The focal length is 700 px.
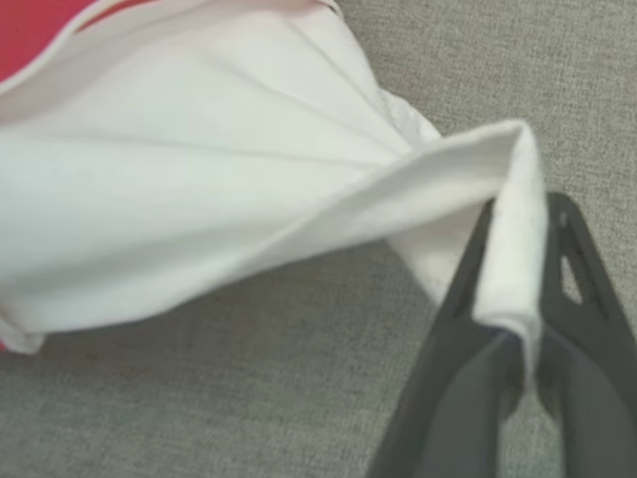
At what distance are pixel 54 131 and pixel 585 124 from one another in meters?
0.139

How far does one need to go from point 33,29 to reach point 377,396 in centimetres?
14.5

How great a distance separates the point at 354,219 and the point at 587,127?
0.113 metres

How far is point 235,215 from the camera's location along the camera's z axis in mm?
131

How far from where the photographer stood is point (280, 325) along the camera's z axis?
197 mm

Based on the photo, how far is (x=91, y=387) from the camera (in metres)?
0.204

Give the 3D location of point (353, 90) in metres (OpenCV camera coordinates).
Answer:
(0.007, -0.032, 0.153)

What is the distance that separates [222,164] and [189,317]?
0.078m

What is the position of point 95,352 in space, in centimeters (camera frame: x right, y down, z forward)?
(-5.6, 2.9, 20.8)

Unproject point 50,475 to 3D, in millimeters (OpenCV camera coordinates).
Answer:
(-63, 57, 198)

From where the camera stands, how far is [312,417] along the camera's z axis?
18.6 centimetres

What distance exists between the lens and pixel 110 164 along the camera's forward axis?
0.142 meters

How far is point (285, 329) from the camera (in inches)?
7.73

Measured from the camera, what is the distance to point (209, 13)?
0.189 metres

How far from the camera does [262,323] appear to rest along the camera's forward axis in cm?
19.9

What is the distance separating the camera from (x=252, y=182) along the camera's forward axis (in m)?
0.132

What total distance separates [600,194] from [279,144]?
99 millimetres

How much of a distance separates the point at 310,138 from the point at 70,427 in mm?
106
